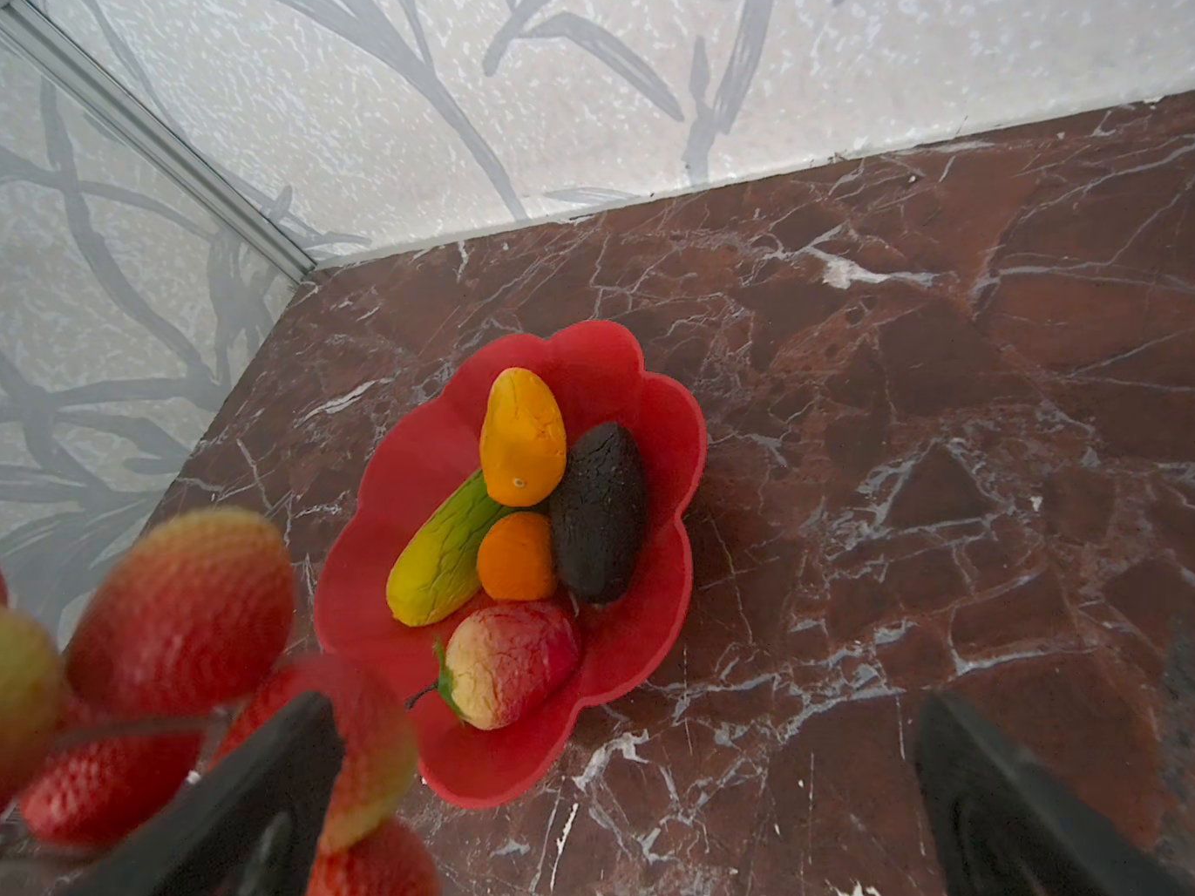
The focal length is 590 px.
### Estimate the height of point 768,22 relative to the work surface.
Its height is 8.9cm.

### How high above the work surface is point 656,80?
It's 7.5cm up.

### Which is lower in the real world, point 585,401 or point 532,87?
Point 585,401 is lower.

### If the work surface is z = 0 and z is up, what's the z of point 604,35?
It's 11.7cm up.

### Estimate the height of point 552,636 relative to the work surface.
Its height is 3.3cm.

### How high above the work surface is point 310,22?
It's 20.9cm up.

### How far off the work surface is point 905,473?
Its height is 0.0cm.

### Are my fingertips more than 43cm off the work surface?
No

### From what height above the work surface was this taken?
It's 29.1cm up.

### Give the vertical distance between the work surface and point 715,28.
Its height is 9.6cm.

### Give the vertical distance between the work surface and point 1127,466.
Its height is 0.0cm.

